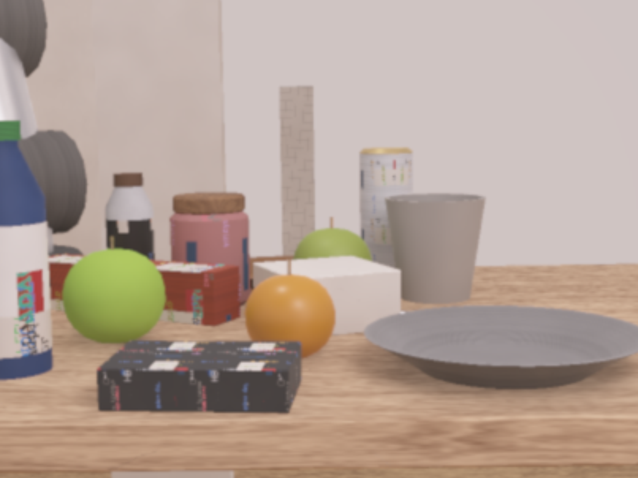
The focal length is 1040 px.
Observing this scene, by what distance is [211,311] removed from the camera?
0.834 meters

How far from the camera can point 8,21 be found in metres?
1.024

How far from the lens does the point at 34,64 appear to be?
1068 mm

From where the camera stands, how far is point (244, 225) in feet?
2.978

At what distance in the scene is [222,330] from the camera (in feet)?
2.698

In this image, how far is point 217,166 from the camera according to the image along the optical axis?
7.119 feet

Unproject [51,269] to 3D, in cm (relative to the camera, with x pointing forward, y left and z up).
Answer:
(90.8, 23.6, -2.7)

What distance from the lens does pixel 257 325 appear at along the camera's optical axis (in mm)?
701

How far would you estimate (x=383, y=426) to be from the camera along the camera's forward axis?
1.909 ft
